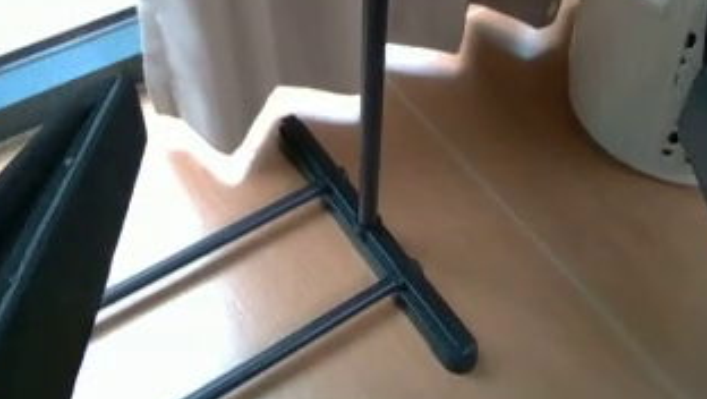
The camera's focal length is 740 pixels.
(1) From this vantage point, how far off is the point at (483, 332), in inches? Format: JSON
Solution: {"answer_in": 34}
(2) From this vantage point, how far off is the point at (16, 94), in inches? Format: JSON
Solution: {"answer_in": 39}
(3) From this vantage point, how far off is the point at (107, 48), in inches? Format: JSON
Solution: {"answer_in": 41}
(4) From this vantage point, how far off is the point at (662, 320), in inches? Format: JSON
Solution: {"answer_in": 34}
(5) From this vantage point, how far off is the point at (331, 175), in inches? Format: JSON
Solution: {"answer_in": 39}
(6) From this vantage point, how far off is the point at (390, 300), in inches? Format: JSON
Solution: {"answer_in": 35}
